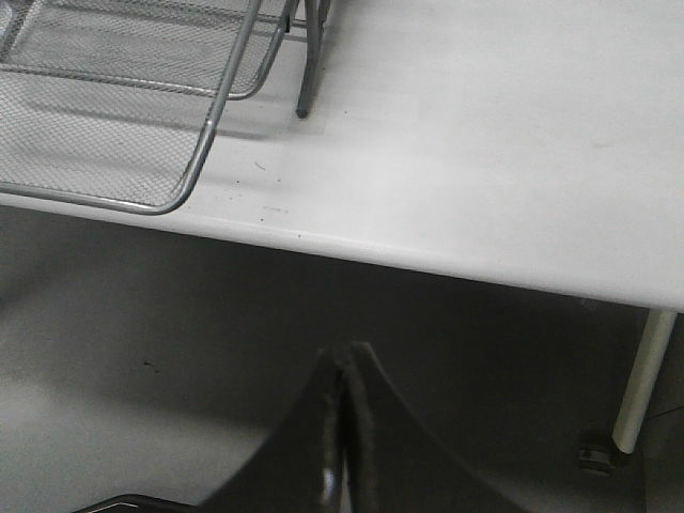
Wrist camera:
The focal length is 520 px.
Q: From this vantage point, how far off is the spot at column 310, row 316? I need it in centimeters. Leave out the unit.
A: 113.3
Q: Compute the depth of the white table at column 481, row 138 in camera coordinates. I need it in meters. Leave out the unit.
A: 0.433
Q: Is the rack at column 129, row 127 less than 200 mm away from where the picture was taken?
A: Nope.
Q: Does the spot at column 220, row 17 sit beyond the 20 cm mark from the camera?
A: Yep.
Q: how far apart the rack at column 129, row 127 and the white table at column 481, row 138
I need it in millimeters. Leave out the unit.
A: 294
